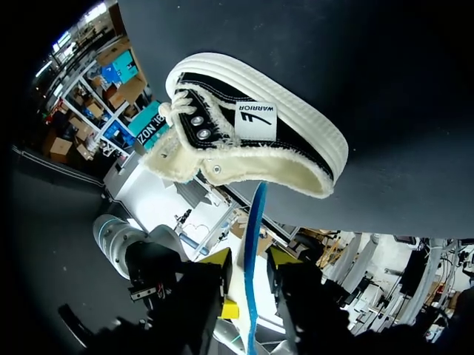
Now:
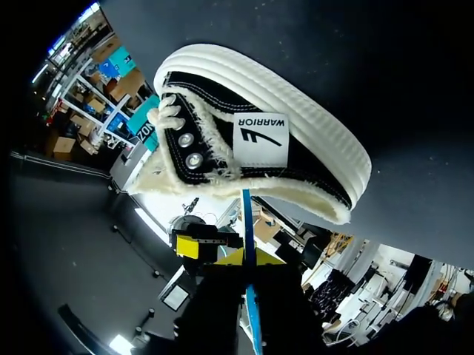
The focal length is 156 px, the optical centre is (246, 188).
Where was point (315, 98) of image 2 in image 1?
[297, 93]
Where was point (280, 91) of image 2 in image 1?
[270, 88]
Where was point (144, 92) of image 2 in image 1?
[141, 101]
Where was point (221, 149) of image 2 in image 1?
[225, 126]
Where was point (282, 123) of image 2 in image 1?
[271, 109]
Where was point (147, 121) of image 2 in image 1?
[148, 125]
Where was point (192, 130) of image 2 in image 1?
[202, 114]
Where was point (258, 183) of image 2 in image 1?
[254, 150]
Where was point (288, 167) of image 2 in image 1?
[277, 140]
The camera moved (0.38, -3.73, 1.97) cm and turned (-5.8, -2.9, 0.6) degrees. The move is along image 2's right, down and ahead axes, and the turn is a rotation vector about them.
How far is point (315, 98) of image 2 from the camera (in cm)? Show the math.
Same point in image 1: (297, 93)
Lens distortion: too large to triangulate
Depth by eye ≈ 8.8 cm
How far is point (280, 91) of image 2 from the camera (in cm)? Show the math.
Same point in image 1: (270, 88)
Lens distortion: too large to triangulate
Depth by eye ≈ 9.1 cm
